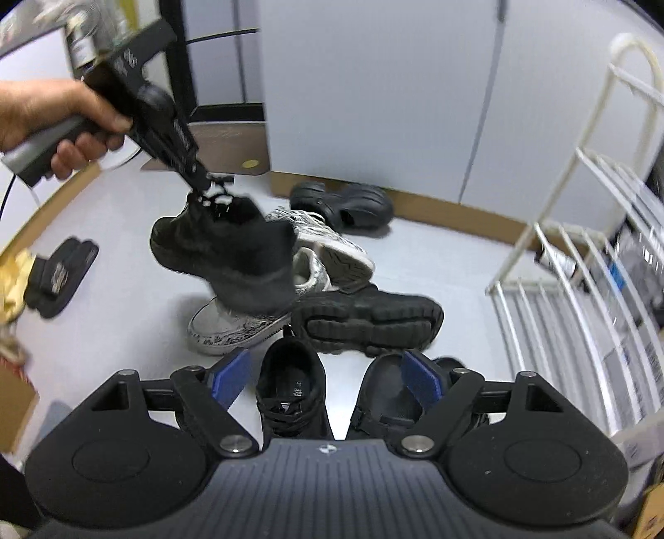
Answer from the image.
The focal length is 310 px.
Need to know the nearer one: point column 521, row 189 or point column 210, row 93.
Of point column 521, row 189 and point column 210, row 93, the shallower in depth is point column 521, row 189.

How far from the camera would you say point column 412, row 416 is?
Looking through the camera, point column 412, row 416 is about 44.0 cm away.

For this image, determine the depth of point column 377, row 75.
Point column 377, row 75 lies at roughly 51.3 cm from the camera.

